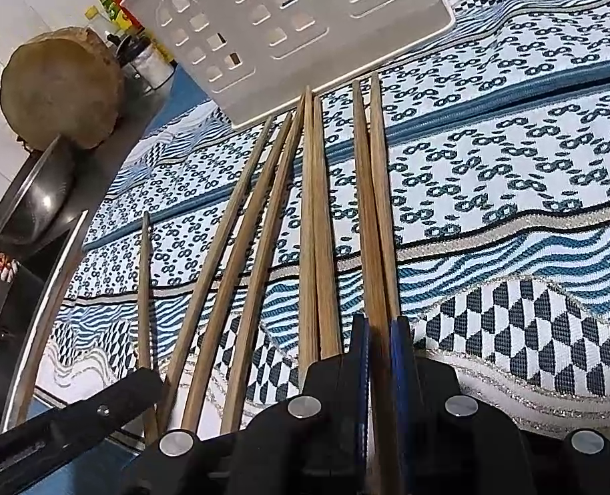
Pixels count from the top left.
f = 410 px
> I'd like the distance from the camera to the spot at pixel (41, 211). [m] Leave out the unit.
0.704
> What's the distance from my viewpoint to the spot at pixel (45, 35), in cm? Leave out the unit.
63.3
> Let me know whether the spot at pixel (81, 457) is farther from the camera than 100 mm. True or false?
True.
